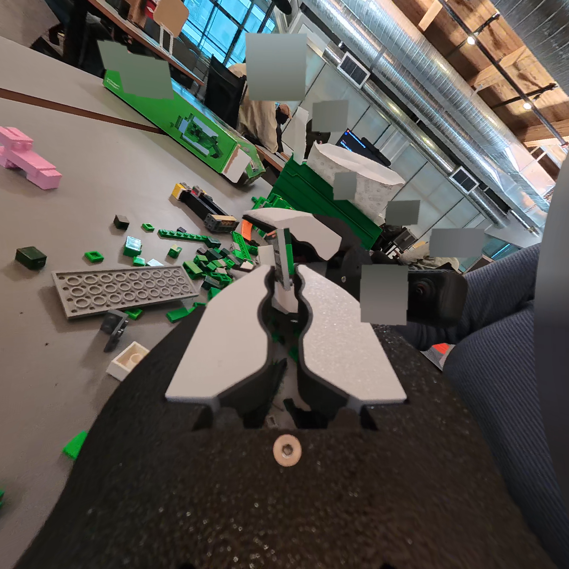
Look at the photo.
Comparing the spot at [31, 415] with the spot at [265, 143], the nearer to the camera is the spot at [31, 415].
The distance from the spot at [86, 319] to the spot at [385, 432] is 16 cm.
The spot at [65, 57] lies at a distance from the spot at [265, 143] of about 157 cm.
